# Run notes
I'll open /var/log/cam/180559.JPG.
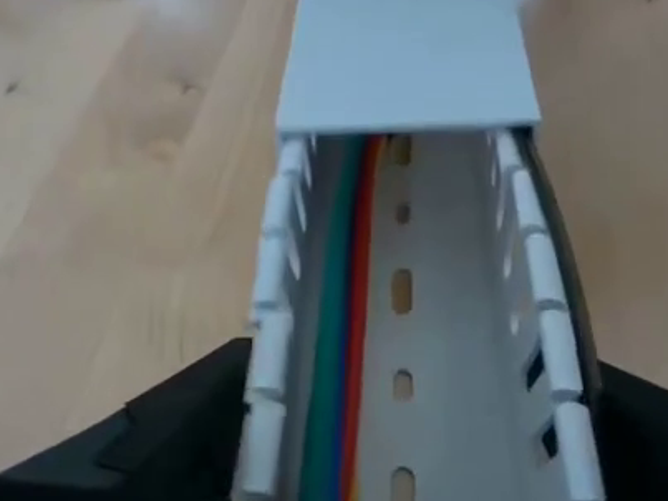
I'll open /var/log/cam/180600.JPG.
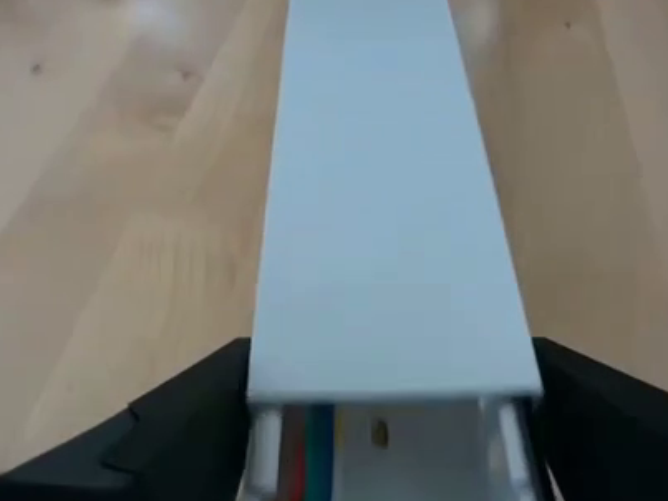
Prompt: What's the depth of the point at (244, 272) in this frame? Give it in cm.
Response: The camera is 16.9 cm from the point at (244, 272).

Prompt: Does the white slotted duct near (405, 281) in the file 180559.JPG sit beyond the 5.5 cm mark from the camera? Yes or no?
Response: Yes.

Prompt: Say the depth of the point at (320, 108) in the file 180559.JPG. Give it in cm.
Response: 11.0 cm, roughly.

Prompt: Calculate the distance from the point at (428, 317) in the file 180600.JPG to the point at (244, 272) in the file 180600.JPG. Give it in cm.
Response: About 8.7 cm, straight-line.

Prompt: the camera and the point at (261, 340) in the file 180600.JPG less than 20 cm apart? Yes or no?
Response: Yes.

